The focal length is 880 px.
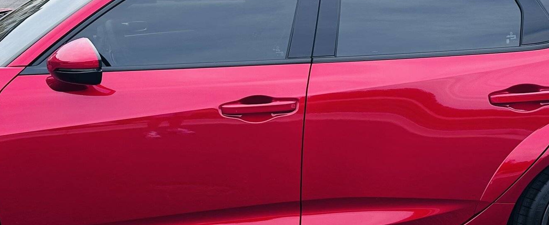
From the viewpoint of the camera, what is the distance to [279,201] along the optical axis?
350 centimetres

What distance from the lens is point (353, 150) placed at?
345cm

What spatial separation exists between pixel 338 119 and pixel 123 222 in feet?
3.08

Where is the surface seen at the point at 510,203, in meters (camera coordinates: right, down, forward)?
(0.95, 0.37, 3.62)

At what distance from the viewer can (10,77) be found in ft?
10.9

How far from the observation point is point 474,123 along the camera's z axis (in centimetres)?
349

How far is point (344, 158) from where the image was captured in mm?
3452

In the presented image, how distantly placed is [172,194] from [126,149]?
0.85ft

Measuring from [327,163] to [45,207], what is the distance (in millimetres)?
1108

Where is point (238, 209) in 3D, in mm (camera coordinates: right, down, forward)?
(-144, 386, 3489)

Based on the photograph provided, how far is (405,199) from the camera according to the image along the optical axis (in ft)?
11.7

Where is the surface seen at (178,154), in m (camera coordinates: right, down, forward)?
(-0.37, 0.16, 3.36)

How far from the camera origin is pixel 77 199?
3394 millimetres

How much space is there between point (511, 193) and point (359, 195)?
615 mm

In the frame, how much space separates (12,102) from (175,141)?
0.64 meters

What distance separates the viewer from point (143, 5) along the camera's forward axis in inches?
139

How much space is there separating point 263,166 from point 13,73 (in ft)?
3.36

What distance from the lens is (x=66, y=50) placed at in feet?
10.5
